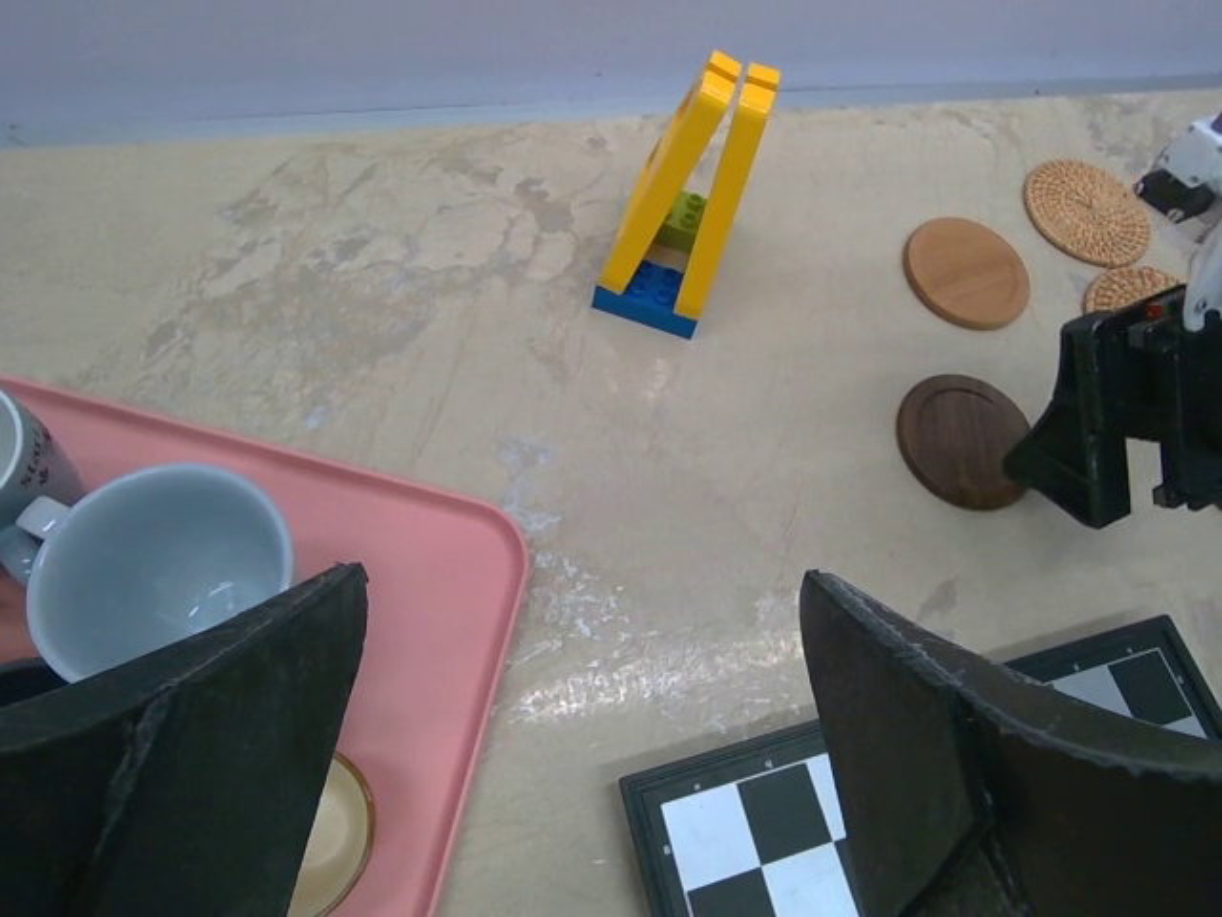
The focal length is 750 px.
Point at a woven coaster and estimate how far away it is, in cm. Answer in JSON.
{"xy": [1079, 205], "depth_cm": 55.3}
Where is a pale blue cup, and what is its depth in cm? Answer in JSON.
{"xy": [172, 549], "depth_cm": 30.3}
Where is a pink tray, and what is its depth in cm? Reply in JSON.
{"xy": [443, 554], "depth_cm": 37.6}
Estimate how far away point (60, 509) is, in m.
0.28
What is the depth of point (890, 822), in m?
0.10
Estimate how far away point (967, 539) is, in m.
0.43
